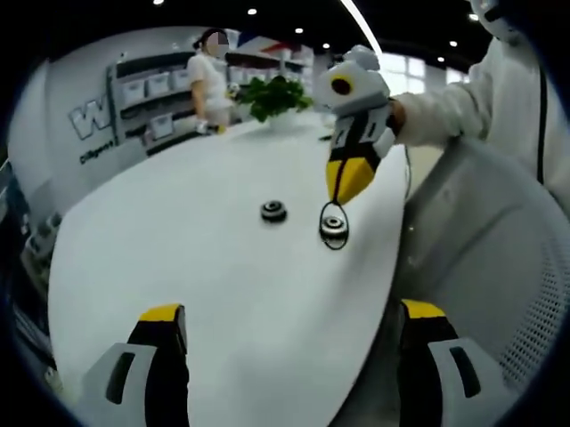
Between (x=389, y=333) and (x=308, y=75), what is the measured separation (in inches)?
196.42

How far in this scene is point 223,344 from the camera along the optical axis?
5.87 inches

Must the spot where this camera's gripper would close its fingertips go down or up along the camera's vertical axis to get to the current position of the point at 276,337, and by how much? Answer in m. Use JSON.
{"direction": "down", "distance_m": 0.059}

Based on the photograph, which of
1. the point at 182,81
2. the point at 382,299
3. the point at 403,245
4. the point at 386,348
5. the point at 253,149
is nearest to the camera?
the point at 386,348

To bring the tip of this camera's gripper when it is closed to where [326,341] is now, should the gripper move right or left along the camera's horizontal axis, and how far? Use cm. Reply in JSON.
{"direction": "right", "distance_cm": 3.3}

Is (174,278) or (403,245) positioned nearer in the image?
(174,278)

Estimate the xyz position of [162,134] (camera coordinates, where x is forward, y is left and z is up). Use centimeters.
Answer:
(175.6, 153.6, 101.1)

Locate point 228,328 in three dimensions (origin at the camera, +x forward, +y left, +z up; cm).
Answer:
(16.4, 6.3, -11.5)

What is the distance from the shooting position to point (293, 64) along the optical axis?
3096 millimetres

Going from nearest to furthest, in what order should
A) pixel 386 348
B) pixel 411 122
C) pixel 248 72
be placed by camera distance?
1. pixel 386 348
2. pixel 411 122
3. pixel 248 72

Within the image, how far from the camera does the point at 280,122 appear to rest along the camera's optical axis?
2.793ft

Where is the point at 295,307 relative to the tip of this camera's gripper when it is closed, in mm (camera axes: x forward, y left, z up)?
(70, -3, -37)

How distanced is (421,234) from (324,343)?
231 millimetres

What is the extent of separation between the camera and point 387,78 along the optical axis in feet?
11.175

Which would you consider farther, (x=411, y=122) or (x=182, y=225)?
(x=182, y=225)

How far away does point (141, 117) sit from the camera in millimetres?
1661

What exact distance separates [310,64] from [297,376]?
204.27 inches

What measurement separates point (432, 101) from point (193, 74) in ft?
4.557

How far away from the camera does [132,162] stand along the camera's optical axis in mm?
837

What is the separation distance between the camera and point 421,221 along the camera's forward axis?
276 mm

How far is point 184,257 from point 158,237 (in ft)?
0.291

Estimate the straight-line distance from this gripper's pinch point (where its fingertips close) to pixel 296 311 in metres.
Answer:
0.077

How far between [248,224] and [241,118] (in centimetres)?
145.0

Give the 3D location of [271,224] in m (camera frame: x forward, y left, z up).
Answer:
(0.300, 0.028, -0.011)

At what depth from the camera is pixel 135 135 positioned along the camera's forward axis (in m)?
1.716

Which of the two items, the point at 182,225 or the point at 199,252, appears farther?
the point at 182,225

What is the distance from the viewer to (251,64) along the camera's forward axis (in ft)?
8.134
